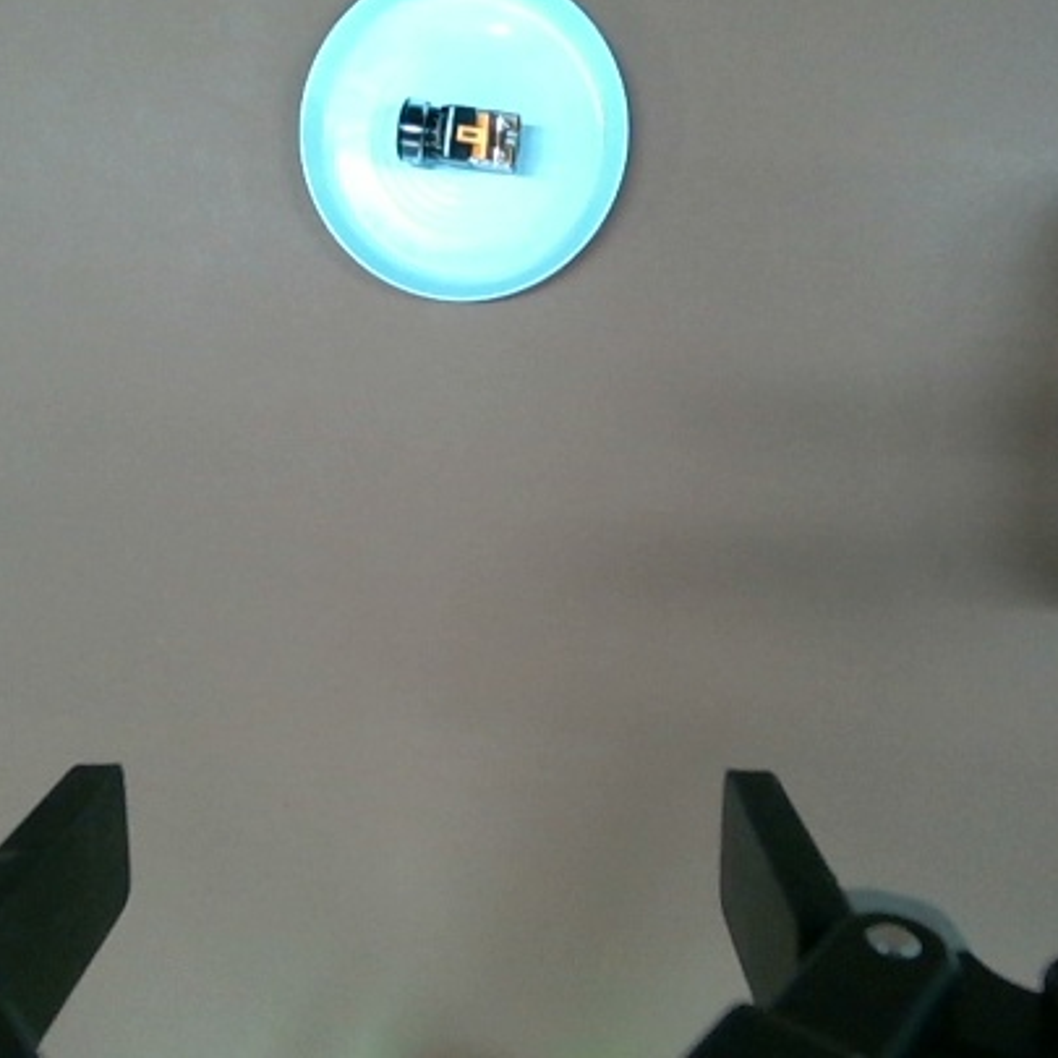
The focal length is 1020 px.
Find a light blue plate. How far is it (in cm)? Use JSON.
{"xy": [455, 32], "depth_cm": 56.9}
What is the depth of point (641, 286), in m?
0.593
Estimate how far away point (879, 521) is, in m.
0.607
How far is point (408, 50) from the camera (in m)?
0.572
